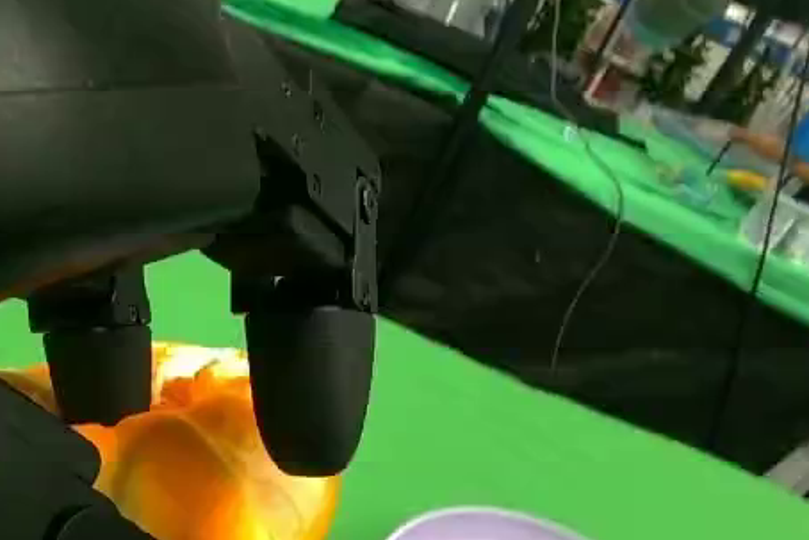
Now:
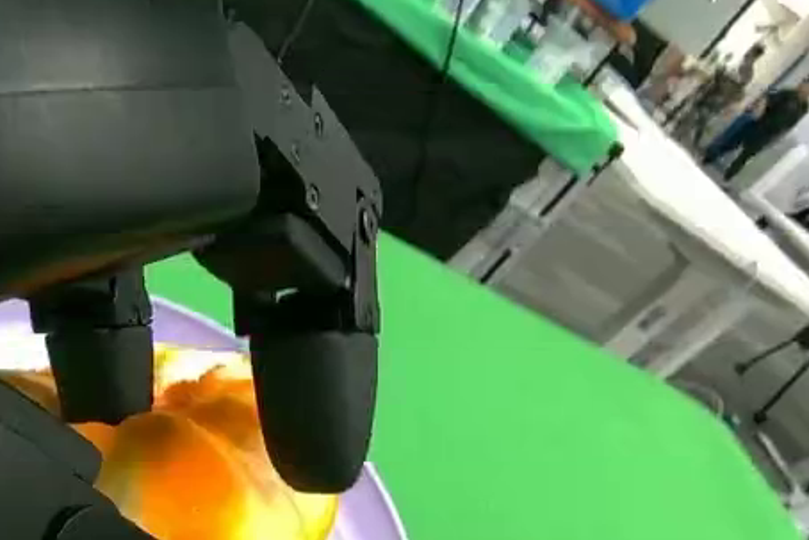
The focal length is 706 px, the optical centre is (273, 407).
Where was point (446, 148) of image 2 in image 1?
[757, 363]
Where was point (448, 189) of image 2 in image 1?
[760, 402]
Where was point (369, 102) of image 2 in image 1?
[671, 323]
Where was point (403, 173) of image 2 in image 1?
[708, 387]
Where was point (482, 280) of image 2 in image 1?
[806, 495]
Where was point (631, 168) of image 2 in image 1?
out of view
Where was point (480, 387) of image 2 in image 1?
out of view
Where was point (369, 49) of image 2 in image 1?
[671, 278]
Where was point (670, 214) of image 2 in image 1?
out of view
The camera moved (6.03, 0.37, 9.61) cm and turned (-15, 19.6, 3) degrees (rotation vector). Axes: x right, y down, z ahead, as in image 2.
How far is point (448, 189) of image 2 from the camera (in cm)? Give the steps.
Match in image 1: (760, 402)
Lens distortion: too large to triangulate
Estimated depth: about 94.4 cm
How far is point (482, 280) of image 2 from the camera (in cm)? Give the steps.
Match in image 1: (806, 495)
Lens distortion: too large to triangulate
Estimated depth: about 105.6 cm
